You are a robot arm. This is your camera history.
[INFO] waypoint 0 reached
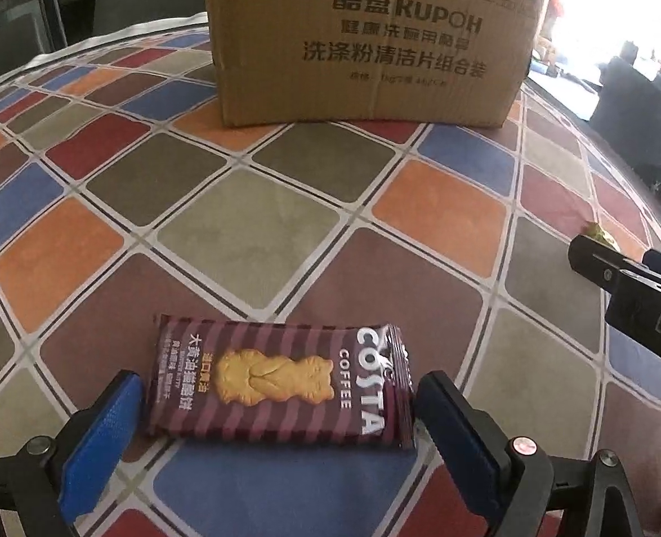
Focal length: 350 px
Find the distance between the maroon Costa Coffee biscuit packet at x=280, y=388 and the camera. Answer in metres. 0.104
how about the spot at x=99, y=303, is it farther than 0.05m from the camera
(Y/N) Y
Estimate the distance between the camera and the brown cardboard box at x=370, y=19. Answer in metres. 0.164
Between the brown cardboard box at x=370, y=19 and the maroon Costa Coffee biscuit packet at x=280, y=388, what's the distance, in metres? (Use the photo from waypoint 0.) 0.197
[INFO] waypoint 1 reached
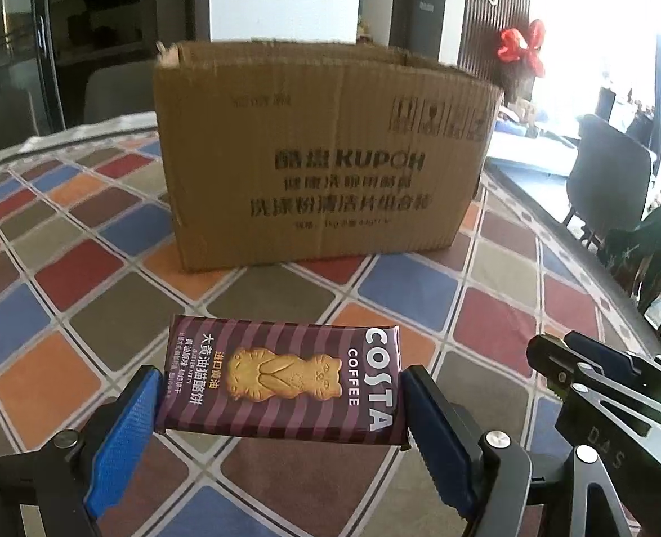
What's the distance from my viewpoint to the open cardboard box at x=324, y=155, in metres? 0.205
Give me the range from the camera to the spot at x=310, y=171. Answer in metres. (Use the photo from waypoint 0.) 0.187
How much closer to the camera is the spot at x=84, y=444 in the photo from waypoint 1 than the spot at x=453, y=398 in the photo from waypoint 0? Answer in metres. 0.033
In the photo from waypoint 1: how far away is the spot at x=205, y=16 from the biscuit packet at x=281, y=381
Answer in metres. 1.406
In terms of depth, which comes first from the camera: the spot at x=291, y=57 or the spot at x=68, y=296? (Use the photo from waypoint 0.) spot at x=68, y=296
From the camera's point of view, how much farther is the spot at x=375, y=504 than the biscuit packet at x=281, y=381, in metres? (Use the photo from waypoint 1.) 0.031
